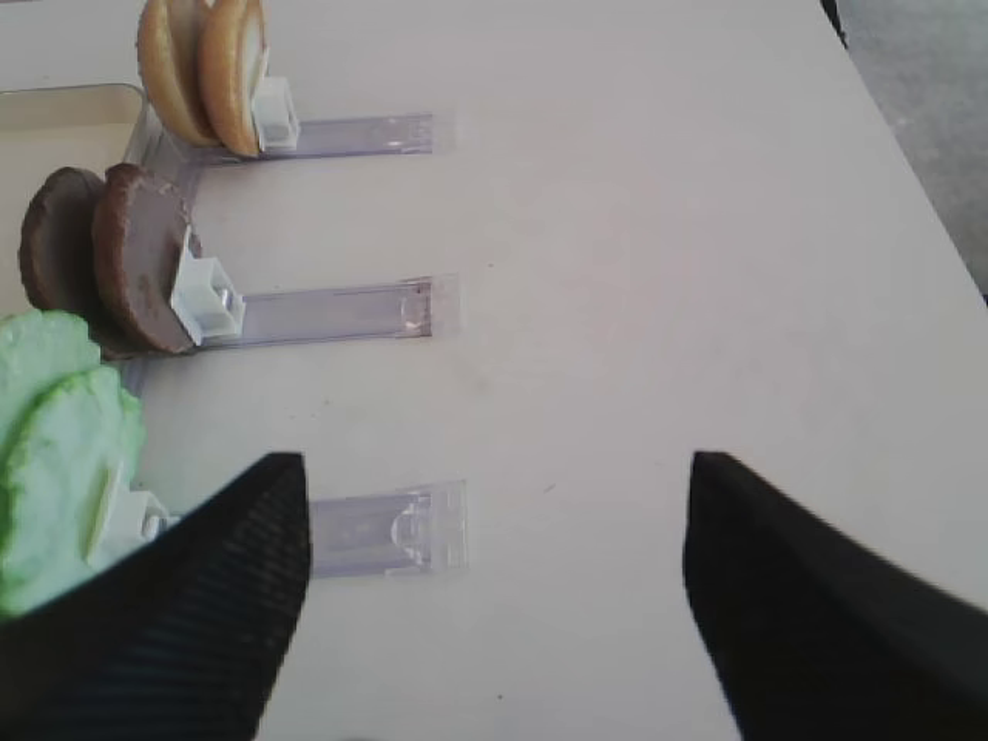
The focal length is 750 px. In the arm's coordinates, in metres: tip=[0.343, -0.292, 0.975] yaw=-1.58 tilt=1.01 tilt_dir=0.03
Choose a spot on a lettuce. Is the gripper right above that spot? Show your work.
Lettuce: at (62, 448)
Spot straight below the gripper: (525, 731)
Offset right in the image ≈ -0.159 m
Offset up in the image ≈ 0.077 m
Image right, in the arm's axes = (cos(yaw), sin(yaw)) = (cos(-1.58), sin(-1.58)) = (-0.009, -1.000)
Image up, in the arm's axes = (-sin(yaw), cos(yaw)) = (1.000, -0.009)
Move = offset right × image right + offset up × image up = -0.159 × (-0.009, -1.000) + 0.077 × (1.000, -0.009) = (0.078, 0.158) m
New position = tip + move = (0.343, -0.292) + (0.078, 0.158) = (0.421, -0.134) m
Distance to move = √(0.078² + 0.158²) = 0.176 m
Lined up (within 0.02 m)? 0.176 ≥ 0.02, so no
